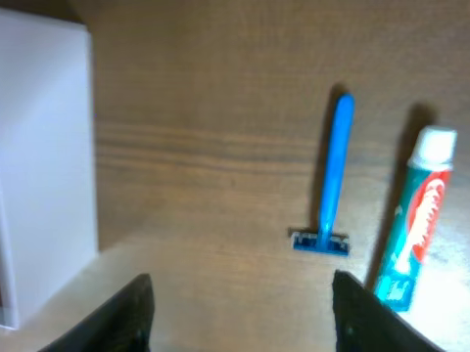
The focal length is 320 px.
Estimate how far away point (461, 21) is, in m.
0.180
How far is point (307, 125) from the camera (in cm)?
21.5
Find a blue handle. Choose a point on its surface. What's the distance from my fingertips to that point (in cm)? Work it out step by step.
Where the fingertips would meet: pixel (234, 291), depth ≈ 9.5 cm
Blue handle: pixel (343, 115), depth ≈ 19.7 cm
Forward = object depth − fingertip depth = 19.7 − 9.5 = 10.2 cm
Right of the fingertips ≈ 6.7 cm
Down from the fingertips ≈ -7.1 cm
Distance = √(forward² + right² + down²) = √(10.2² + 6.7² + (-7.1)²) = 14.1 cm
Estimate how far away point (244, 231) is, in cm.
25.0
